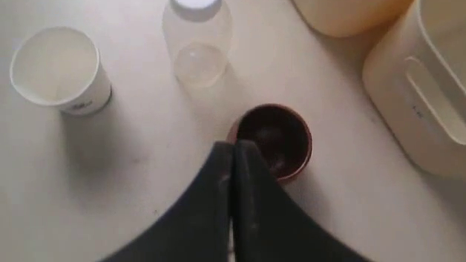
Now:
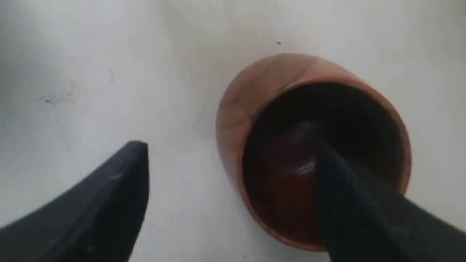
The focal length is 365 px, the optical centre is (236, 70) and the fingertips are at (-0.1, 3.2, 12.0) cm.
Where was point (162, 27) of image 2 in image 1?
[191, 116]
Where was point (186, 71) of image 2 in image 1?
[206, 137]
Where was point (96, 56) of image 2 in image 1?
[159, 135]
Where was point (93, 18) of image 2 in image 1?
[156, 115]
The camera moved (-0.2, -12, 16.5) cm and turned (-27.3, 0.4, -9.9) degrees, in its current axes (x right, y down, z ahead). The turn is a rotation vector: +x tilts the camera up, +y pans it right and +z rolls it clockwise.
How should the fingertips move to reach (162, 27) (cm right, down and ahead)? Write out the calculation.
Match in image 1: (191, 116)
Lens distortion: small
Without the rotation = (191, 116) rotated by (27.3, -0.4, 9.9) degrees = (194, -72)
Parallax in y = -72 − 27 = -99 px
Pixels from centre = -72 − 70 = -142 px
Depth = (focal length × move down − pixels from centre × move ahead) ÷ parallax = (365 × (-12) − (-142) × 16.5) ÷ (-99) = (-4380 − (-2343)) ÷ (-99) = -2037 ÷ (-99) = 20.6 cm
Right of the camera = (x − centre x) × depth ÷ focal length = (162 − 236) × 20.6 ÷ 365 = -4.2 cm
Down from the camera = (y − centre y) × depth ÷ focal length = (27 − 70) × 20.6 ÷ 365 = -2.4 cm
Offset = (right, down, depth) − fingertips = (-4.2, -2.4, 20.6) − (-0.1, 3.2, 12.0) = (-4.1, -5.6, 8.6) cm
Between the fingers? no
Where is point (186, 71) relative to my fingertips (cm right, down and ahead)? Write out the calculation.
Match in image 1: (206, 137)
Lens distortion: small
Without the rotation = (206, 137) rotated by (27.3, -0.4, 9.9) degrees = (207, -47)
Parallax in y = -47 − 71 = -118 px
Pixels from centre = -47 − 70 = -117 px
Depth = (focal length × move down − pixels from centre × move ahead) ÷ parallax = (365 × (-12) − (-117) × 16.5) ÷ (-118) = (-4380 − (-1930.5)) ÷ (-118) = -2449.5 ÷ (-118) = 20.8 cm
Right of the camera = (x − centre x) × depth ÷ focal length = (186 − 236) × 20.8 ÷ 365 = -2.8 cm
Down from the camera = (y − centre y) × depth ÷ focal length = (71 − 70) × 20.8 ÷ 365 = 0.1 cm
Offset = (right, down, depth) − fingertips = (-2.8, 0.1, 20.8) − (-0.1, 3.2, 12.0) = (-2.7, -3.1, 8.8) cm
Between the fingers? no
